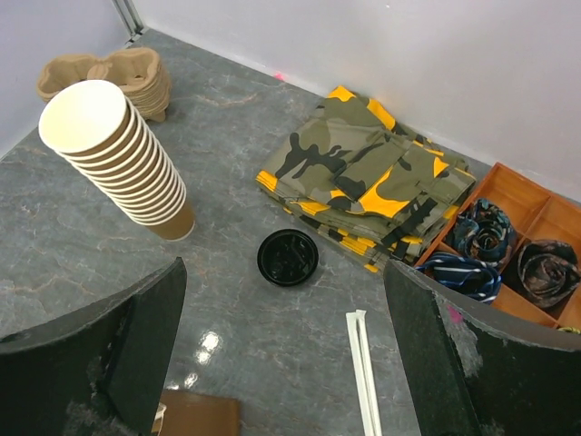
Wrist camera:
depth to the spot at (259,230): 57.1 cm.
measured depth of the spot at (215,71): 74.2 cm.
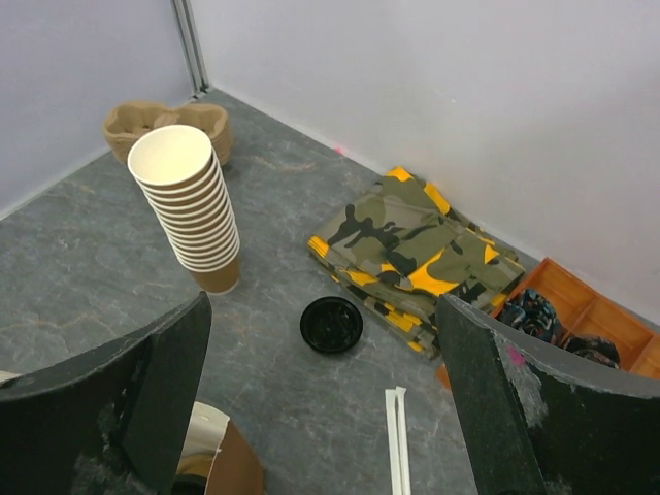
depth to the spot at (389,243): 64.5 cm.
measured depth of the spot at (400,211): 68.4 cm.
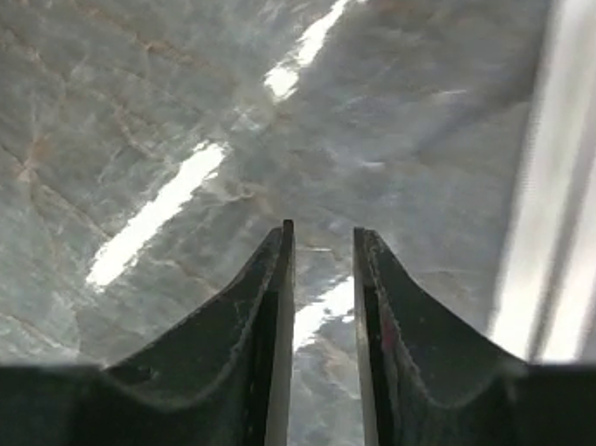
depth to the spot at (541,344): 18.9 cm.
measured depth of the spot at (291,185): 17.8 cm.
